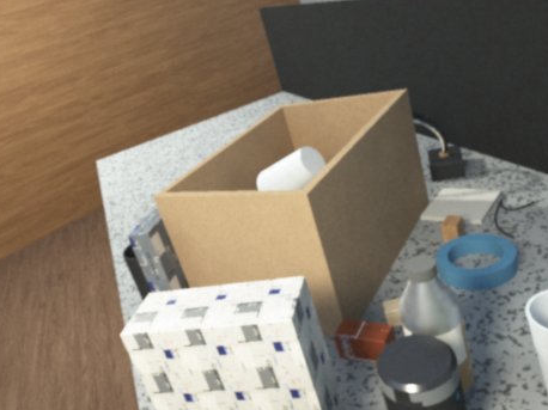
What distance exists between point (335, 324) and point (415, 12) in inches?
28.85

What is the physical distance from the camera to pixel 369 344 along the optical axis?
0.661 m

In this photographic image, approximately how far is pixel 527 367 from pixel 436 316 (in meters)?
0.152

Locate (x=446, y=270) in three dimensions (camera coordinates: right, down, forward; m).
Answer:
(0.241, 0.091, 0.758)

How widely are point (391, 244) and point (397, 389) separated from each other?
0.383 metres

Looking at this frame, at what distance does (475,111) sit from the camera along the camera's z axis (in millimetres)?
1080

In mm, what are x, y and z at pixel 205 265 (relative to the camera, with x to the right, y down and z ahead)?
(-102, 90, 801)

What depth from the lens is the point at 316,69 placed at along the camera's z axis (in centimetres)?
175.5

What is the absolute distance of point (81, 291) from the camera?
103.58 inches

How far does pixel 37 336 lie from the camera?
2.362m

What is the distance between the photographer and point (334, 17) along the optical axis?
1.485 m

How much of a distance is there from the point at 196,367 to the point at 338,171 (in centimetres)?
30.8

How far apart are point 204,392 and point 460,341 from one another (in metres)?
0.263

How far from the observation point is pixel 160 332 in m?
0.517

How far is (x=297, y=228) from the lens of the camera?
26.42 inches

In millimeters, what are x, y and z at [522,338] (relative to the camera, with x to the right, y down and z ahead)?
(291, 157, 640)

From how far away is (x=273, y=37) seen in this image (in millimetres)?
2016
